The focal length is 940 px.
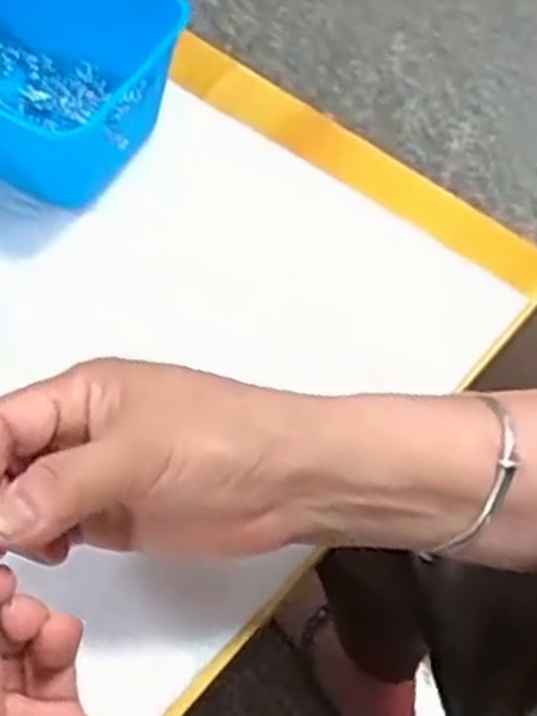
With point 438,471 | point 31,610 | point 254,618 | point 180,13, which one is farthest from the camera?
point 180,13

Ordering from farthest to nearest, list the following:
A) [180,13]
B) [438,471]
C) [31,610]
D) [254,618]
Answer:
1. [180,13]
2. [254,618]
3. [438,471]
4. [31,610]

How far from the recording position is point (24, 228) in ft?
1.550

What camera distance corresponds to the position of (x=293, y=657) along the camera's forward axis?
0.848 meters

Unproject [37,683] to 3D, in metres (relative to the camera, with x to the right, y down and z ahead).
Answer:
(-0.078, 0.111, 0.305)

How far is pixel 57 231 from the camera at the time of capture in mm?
472

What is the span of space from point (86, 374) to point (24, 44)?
0.263 metres

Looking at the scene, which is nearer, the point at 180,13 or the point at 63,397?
the point at 63,397

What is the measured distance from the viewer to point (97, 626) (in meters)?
0.366

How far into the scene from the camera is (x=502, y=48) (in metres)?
1.248

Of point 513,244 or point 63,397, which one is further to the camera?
point 513,244

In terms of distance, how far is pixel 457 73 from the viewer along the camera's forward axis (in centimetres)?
124.2

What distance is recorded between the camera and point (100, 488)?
291mm

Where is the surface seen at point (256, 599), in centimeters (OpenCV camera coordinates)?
(-0.5, 9.8, 37.3)

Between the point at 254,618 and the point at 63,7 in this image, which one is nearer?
the point at 254,618

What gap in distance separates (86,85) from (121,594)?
0.276m

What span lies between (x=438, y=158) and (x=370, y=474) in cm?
92.0

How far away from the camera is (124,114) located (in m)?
0.491

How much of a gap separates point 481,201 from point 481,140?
8.6 centimetres

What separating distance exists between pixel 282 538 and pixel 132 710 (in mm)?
105

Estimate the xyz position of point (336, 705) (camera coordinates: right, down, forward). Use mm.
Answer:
(63, 318, 838)

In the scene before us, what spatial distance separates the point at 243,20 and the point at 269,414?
1.018 meters

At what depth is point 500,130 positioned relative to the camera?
3.951 feet
